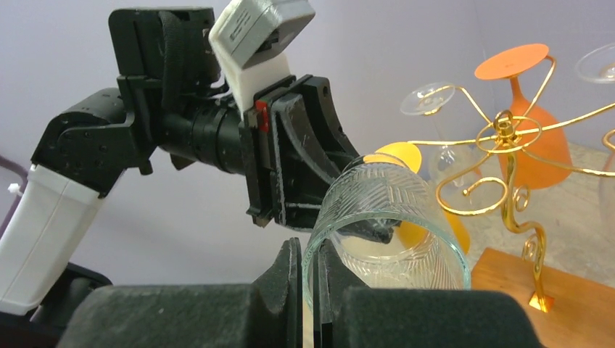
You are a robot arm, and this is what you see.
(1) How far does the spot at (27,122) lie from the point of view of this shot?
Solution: 20.0 inches.
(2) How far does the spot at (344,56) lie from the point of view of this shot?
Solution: 24.9 inches.
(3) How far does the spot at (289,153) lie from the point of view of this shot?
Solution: 8.4 inches.
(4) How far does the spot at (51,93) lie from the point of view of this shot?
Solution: 19.8 inches.
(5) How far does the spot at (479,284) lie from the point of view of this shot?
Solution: 20.2 inches.
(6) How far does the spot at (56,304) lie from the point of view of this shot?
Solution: 13.3 inches.
